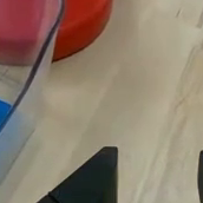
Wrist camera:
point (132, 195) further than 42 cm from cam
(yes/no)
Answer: No.
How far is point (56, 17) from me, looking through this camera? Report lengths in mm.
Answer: Approximately 185 mm.
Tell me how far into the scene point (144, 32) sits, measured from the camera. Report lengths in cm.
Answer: Approximately 32.7 cm.
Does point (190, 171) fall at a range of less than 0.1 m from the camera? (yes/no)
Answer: No.
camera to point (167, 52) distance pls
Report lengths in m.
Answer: Approximately 0.319 m.
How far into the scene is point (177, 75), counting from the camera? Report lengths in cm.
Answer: Approximately 30.9 cm.
